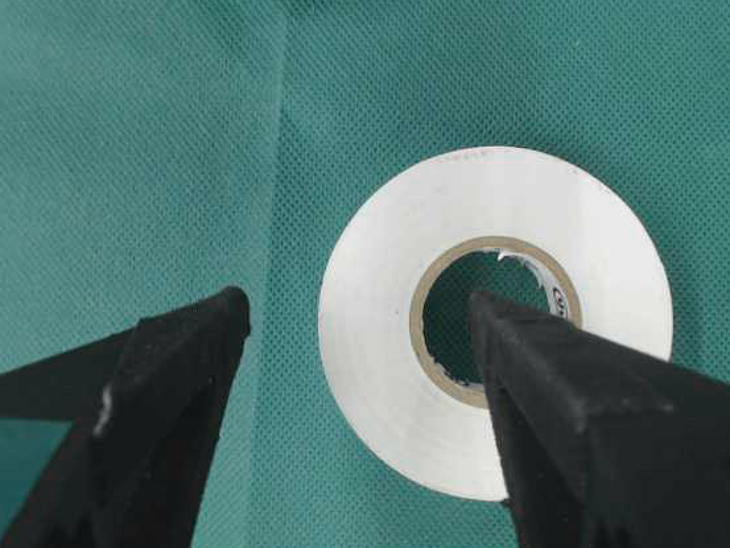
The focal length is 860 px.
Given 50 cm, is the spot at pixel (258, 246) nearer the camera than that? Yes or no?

Yes.

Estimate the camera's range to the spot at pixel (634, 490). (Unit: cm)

8.5

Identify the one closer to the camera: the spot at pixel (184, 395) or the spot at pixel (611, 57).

spot at pixel (184, 395)

